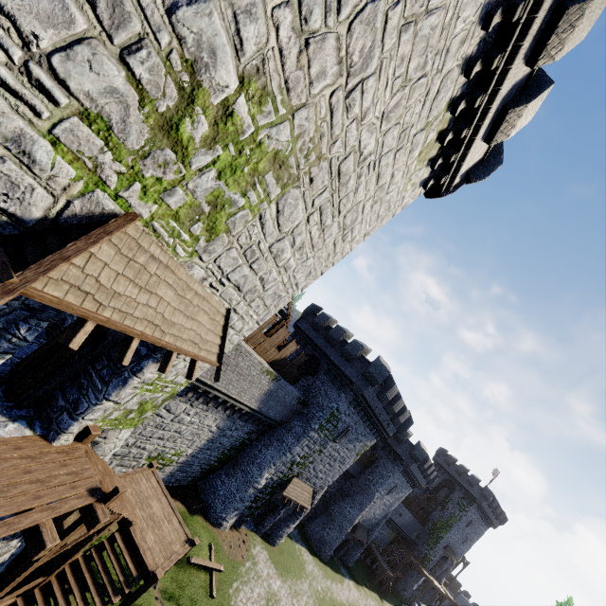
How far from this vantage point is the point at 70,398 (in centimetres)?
723

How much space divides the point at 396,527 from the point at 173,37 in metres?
61.5

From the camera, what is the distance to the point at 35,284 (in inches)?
134

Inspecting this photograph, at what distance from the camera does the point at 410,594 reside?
50.2 m

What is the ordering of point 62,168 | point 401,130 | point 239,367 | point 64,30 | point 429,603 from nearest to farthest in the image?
point 64,30
point 62,168
point 401,130
point 239,367
point 429,603

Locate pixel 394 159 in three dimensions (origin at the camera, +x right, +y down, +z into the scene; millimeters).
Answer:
(2514, -3947, 8336)

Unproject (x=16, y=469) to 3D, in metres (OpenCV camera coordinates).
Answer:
(-5.58, 3.24, 5.91)

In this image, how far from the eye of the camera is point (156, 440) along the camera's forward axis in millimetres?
16172

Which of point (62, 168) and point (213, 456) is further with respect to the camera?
point (213, 456)

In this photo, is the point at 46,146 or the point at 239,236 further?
the point at 239,236

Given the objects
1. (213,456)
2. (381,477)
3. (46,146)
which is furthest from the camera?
(381,477)

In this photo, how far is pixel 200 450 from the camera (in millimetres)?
19688

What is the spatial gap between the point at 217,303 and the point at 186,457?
52.6 feet

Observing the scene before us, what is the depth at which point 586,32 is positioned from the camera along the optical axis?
805cm

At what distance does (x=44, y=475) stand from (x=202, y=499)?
749 inches

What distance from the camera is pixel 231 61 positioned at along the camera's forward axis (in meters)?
3.77

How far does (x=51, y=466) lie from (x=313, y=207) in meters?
8.25

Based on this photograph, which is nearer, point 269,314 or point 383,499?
point 269,314

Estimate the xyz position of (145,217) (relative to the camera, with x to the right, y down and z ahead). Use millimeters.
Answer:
(-2374, -1290, 4562)

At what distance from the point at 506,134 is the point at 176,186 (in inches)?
438

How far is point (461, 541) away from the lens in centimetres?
5397

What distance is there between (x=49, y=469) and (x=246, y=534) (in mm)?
23457

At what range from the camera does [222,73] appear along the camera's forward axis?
3807mm
